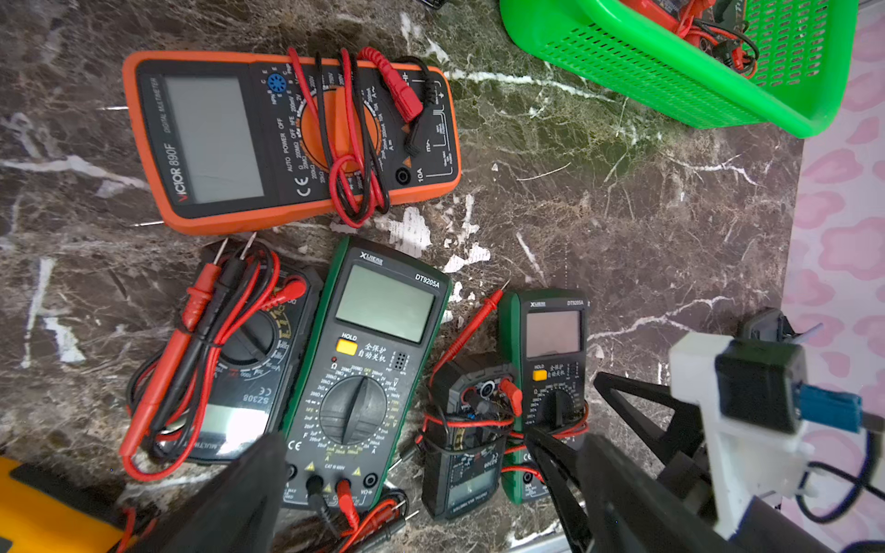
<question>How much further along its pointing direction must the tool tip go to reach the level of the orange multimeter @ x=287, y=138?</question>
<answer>approx. 114 mm</answer>
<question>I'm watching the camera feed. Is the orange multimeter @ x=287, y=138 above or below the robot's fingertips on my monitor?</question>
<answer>above</answer>
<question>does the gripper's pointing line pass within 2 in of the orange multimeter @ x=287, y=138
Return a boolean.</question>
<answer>false</answer>
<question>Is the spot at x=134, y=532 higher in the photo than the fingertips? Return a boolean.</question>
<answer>false</answer>
